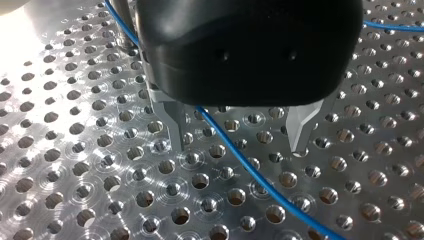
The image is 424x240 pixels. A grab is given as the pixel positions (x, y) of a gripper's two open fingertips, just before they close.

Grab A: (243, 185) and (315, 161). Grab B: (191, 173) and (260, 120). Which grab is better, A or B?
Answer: B

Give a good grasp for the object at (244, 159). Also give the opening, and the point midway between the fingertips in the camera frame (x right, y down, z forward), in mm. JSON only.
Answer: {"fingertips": [[223, 177], [261, 149]], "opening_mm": 27, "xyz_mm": [14, 17, 159]}

